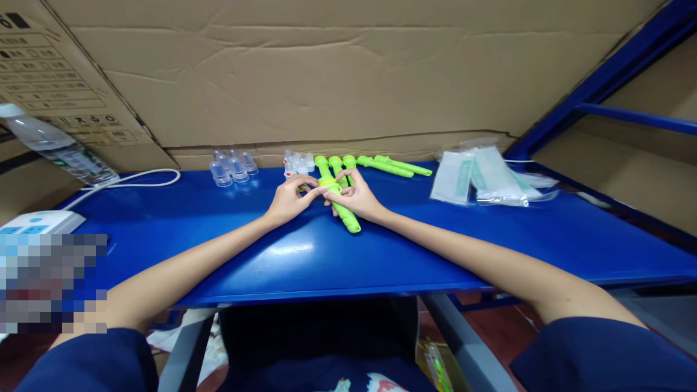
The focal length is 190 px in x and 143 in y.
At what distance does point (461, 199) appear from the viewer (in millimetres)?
449

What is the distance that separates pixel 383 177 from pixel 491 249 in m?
0.281

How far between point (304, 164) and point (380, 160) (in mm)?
194

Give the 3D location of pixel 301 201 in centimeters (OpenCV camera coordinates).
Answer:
(-8.1, 1.2, 31.6)

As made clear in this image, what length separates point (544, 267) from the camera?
0.276 meters

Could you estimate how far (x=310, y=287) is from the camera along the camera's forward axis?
0.827 ft

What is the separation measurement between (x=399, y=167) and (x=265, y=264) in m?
0.414

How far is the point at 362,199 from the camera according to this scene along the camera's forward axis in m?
0.337

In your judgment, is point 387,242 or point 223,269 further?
point 387,242

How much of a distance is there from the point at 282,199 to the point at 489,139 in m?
0.576

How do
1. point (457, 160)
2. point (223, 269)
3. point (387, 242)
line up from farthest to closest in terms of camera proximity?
point (457, 160) > point (387, 242) > point (223, 269)

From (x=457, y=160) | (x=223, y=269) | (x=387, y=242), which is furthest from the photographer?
(x=457, y=160)

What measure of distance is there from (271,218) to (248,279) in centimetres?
11.7

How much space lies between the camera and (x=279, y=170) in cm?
50.2

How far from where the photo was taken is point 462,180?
0.498m

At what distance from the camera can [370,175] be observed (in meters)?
0.510

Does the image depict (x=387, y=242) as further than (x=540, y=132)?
No

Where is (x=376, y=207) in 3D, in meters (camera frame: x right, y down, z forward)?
(0.042, 0.026, 0.340)

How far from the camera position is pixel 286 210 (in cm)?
29.7

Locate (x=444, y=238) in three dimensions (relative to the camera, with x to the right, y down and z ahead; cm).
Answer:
(13.1, 8.0, 31.0)

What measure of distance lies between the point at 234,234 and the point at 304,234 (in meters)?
0.115

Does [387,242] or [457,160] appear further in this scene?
[457,160]

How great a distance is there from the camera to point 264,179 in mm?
494
